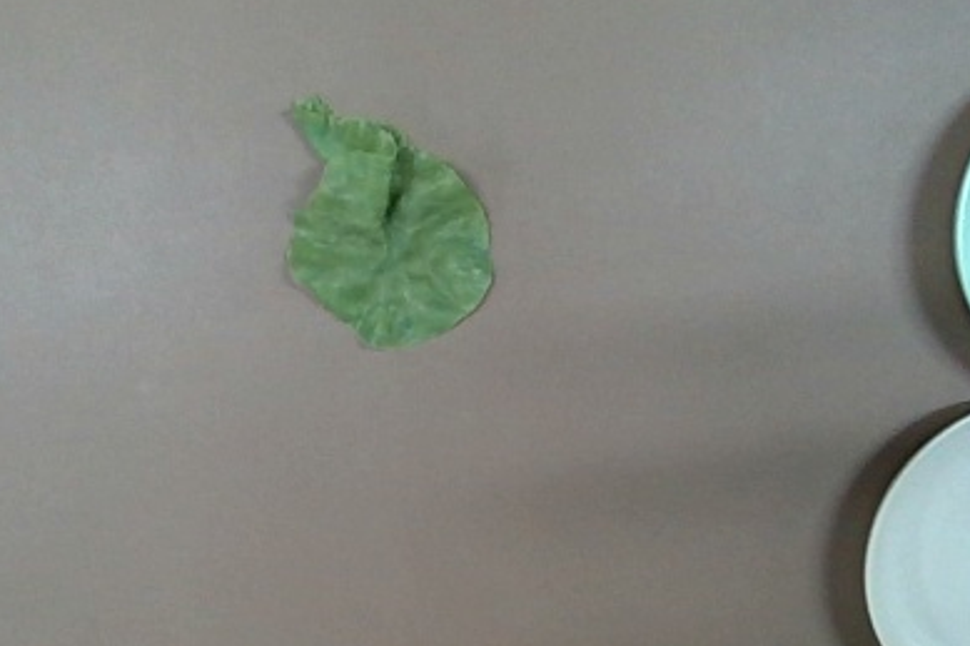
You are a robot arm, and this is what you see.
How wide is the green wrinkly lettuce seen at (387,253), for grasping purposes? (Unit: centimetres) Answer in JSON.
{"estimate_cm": 10.8}
